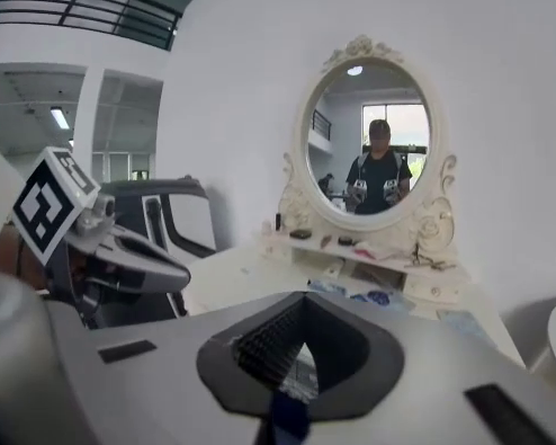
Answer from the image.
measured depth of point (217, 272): 57.3 cm
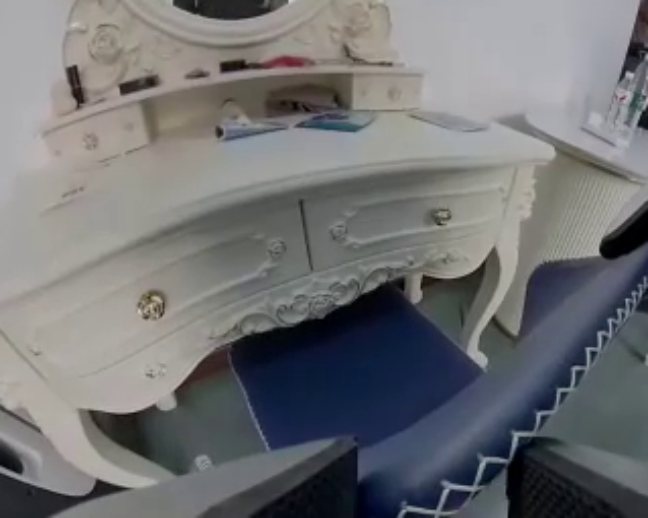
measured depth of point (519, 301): 90.2 cm
